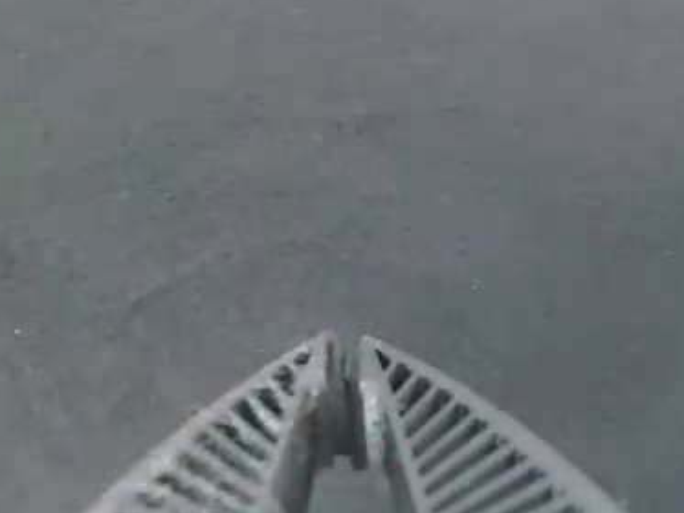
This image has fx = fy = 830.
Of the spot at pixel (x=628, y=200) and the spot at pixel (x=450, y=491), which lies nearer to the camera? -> The nearer one is the spot at pixel (x=450, y=491).
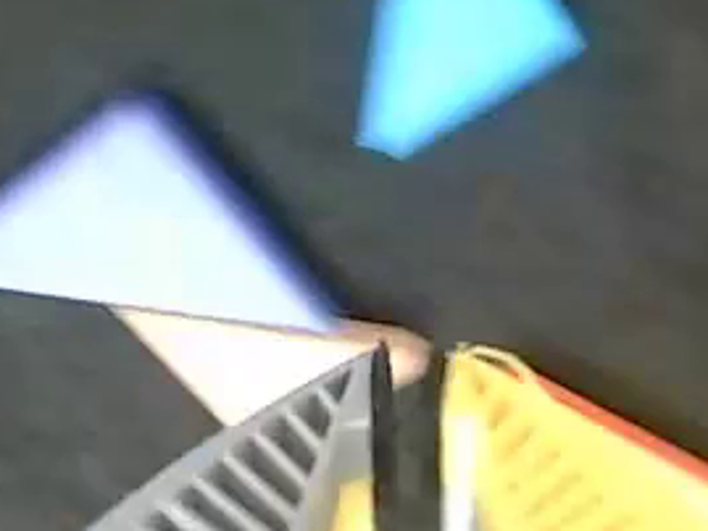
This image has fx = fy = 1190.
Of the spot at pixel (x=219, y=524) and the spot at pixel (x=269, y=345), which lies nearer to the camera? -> The nearer one is the spot at pixel (x=219, y=524).
